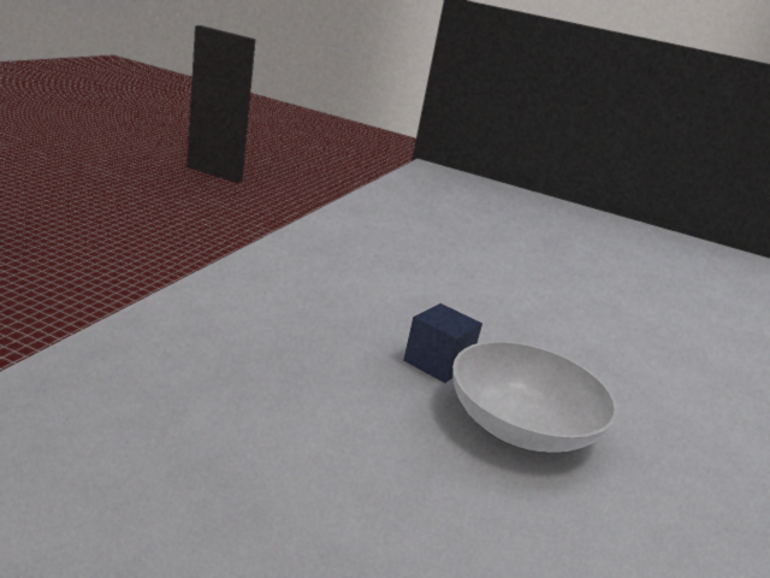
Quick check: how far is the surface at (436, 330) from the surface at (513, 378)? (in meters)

0.09 m.

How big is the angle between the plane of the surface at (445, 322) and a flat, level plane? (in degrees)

0 degrees.

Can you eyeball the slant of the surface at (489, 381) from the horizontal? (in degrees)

36 degrees.

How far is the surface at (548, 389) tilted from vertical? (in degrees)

52 degrees.

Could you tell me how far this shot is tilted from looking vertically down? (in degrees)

65 degrees.

